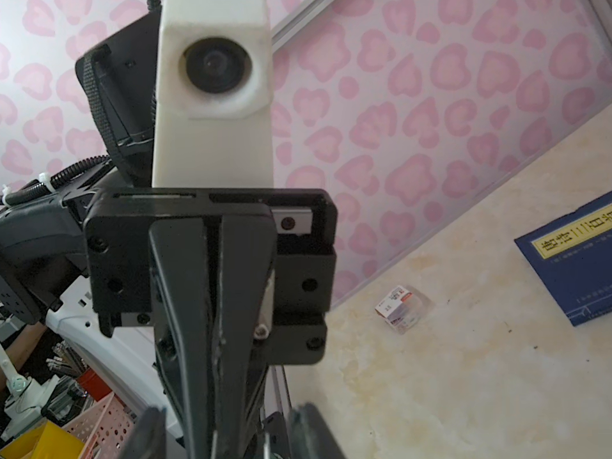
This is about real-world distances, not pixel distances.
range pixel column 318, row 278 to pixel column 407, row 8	66 centimeters
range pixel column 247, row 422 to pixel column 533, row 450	40 centimeters
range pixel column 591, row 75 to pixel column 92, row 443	103 centimeters
